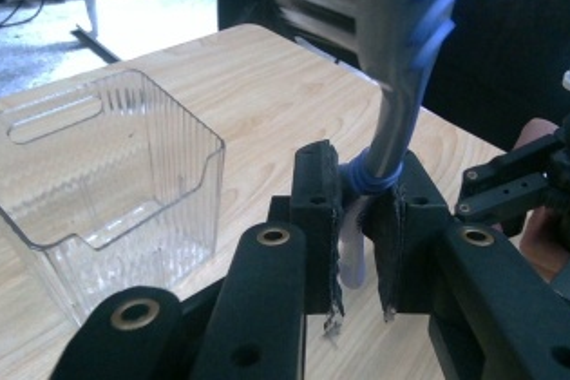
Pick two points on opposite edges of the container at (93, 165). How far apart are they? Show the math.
True span ≈ 14.2 cm
Edge pixels: (49, 96), (178, 281)
Apparent span = √((178 - 49)² + (281 - 96)²) = 226 px
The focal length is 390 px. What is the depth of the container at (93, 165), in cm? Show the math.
Distance = focal length · true span / apparent span = 390 · 14.2 / 226 = 24.5 cm
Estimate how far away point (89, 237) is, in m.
0.296
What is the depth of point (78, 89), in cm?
23.6
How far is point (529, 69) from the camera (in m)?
1.112
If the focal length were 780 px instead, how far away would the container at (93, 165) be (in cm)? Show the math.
Distance = focal length · true span / apparent span = 780 · 14.2 / 226 = 49.0 cm
